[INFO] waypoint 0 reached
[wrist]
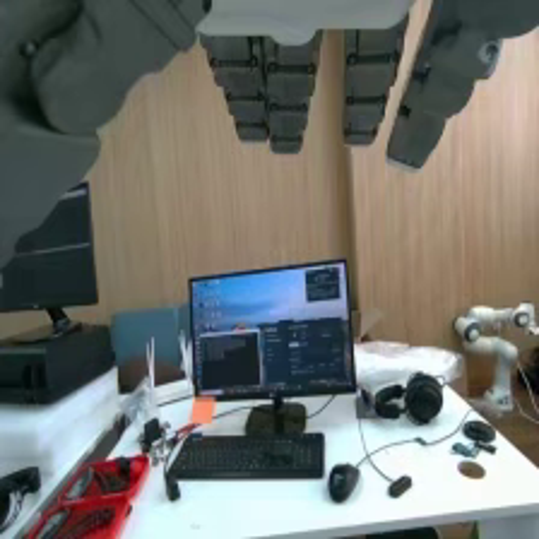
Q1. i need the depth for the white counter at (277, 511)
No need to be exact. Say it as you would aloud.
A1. Seventy-six centimetres.

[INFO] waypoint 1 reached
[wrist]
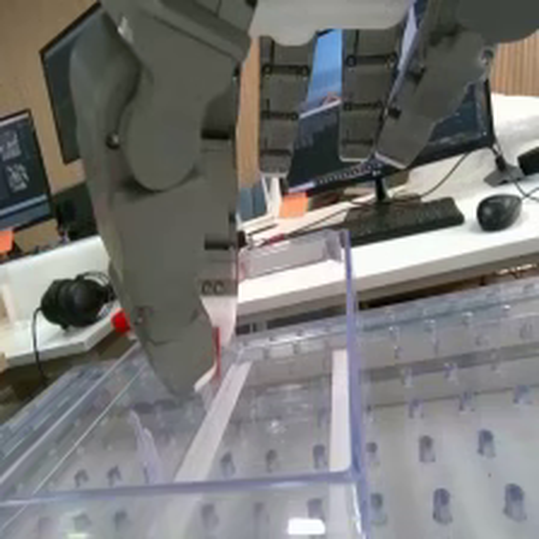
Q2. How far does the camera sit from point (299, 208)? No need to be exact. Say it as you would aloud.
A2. Ninety centimetres.

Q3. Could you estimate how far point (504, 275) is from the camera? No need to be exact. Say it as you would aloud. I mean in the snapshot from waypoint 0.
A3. Two hundred fifty-seven centimetres.

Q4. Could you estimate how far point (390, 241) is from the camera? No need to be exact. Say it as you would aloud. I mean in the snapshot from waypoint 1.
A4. Sixty-six centimetres.

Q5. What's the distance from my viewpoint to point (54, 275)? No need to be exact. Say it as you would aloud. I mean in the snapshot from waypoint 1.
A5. One hundred one centimetres.

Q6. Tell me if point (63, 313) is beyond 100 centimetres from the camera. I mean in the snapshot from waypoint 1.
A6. No.

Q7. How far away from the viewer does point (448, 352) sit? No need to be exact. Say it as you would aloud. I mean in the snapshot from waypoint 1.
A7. Twenty centimetres.

